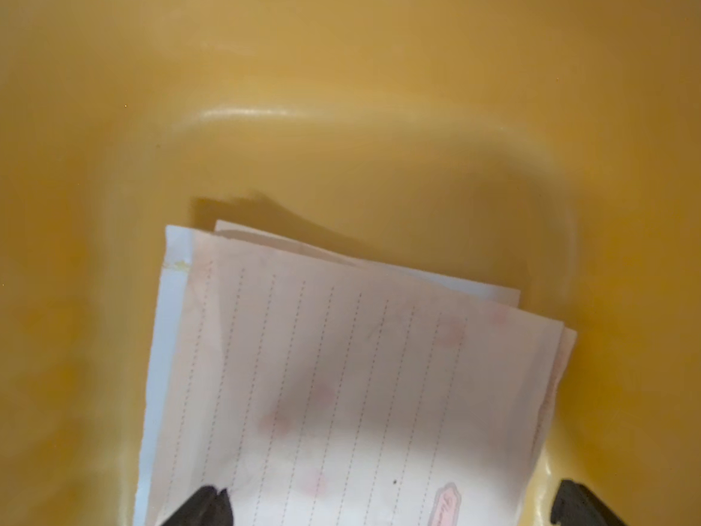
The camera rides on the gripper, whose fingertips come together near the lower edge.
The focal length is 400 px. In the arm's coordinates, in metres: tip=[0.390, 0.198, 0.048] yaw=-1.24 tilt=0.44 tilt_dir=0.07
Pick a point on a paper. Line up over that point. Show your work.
Paper: at (361, 389)
Going straight down, the gripper lands at: (388, 462)
Gap right in the picture ~ -0.008 m
Gap up in the picture ~ 0.020 m
Picture right, in the arm's axes = (cos(yaw), sin(yaw)) = (cos(-1.24), sin(-1.24)) = (0.325, -0.946)
Picture up, in the arm's axes = (-sin(yaw), cos(yaw)) = (0.946, 0.325)
Move = gap right * picture right + gap up * picture up = -0.008 * (0.325, -0.946) + 0.020 * (0.946, 0.325) = (0.016, 0.014) m
Target = tip + move = (0.390, 0.198) + (0.016, 0.014) = (0.406, 0.212) m
Distance to move = sqrt(0.016**2 + 0.014**2) = 0.021 m
Lined up already (within 0.02 m)? 0.021 >= 0.02, so no
